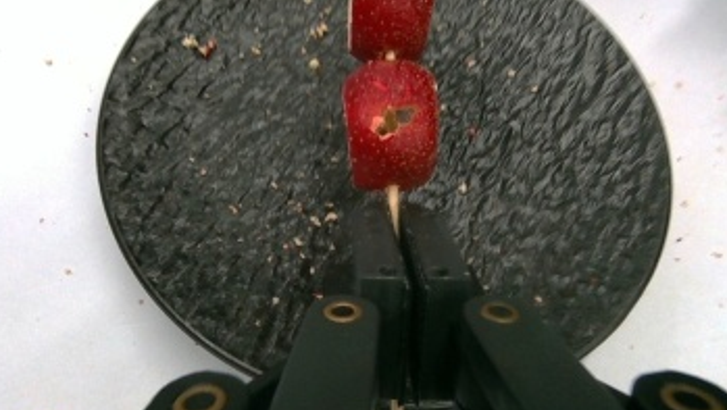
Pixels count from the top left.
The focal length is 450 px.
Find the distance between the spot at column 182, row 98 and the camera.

Approximately 16.9 cm.

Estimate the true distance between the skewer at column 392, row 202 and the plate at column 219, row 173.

Approximately 8.0 cm.

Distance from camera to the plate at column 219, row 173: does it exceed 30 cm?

No.

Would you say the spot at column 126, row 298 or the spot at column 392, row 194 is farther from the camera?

The spot at column 126, row 298.

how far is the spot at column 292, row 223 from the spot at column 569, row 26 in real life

Approximately 14.9 cm.

